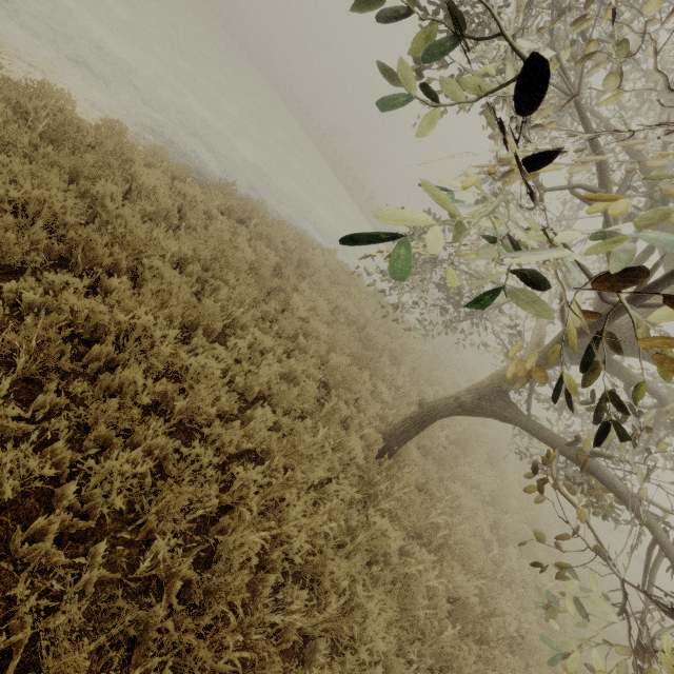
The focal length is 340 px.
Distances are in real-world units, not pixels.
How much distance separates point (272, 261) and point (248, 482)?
17.0ft

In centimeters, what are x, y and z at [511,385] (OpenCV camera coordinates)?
(271, 76, 523)

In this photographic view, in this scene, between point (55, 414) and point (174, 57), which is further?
point (174, 57)

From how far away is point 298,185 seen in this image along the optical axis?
18.6 metres

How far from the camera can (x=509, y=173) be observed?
2.07 metres

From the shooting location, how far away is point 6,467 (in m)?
2.27

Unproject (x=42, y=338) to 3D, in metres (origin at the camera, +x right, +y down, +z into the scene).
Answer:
(-2.55, 0.01, 2.92)

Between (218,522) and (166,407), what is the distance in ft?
4.79

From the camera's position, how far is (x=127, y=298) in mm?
4125

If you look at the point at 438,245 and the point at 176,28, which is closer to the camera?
the point at 438,245

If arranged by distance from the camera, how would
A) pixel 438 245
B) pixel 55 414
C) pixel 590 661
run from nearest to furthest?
pixel 438 245 → pixel 55 414 → pixel 590 661

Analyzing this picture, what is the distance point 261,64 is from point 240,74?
20.8 m

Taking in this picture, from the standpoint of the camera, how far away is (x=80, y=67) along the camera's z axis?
802cm

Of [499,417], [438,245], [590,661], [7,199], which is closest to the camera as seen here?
[438,245]

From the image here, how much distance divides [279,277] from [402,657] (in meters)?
7.04

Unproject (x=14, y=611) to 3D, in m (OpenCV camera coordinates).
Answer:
(-2.13, 1.81, 2.22)

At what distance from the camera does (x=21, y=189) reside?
12.7 feet

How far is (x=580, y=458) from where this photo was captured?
2.88m

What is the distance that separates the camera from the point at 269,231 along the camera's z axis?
27.3 feet

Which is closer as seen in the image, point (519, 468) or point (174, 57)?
point (519, 468)

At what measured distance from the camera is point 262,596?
10.4 feet
